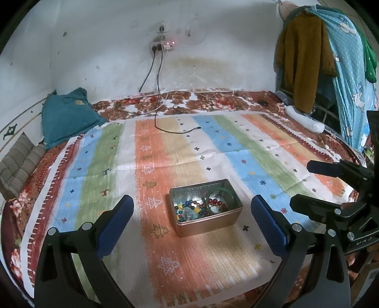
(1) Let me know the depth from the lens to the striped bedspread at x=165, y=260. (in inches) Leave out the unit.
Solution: 8.8
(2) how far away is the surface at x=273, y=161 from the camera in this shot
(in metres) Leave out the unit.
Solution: 0.510
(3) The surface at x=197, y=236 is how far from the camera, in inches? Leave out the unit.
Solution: 10.9
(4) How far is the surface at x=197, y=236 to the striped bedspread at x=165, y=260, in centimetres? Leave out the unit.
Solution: 8.6
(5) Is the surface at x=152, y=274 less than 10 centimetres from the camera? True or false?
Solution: false
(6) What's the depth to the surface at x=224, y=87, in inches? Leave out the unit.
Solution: 45.2
